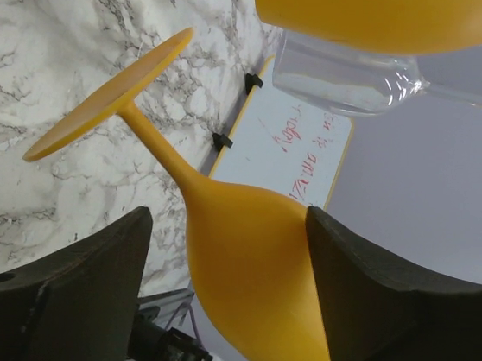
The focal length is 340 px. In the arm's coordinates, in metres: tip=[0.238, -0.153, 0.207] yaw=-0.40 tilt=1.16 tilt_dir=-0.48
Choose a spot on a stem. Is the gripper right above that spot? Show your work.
Stem: at (185, 176)
Spot straight below the gripper: (225, 208)
Error right in the picture ≈ -0.002 m
Error up in the picture ≈ 0.017 m
Picture right, in the arm's axes = (cos(yaw), sin(yaw)) = (cos(-0.40), sin(-0.40)) = (0.921, -0.389)
Picture up, in the arm's axes = (-sin(yaw), cos(yaw)) = (0.389, 0.921)
Move = error right × picture right + error up × picture up = -0.002 × (0.921, -0.389) + 0.017 × (0.389, 0.921) = (0.005, 0.016) m
Goal = tip + move = (0.238, -0.153) + (0.005, 0.016) = (0.243, -0.137) m
Distance to move = √(0.005² + 0.016²) = 0.017 m
Lined up (within 0.02 m)? 0.017 < 0.02, so yes
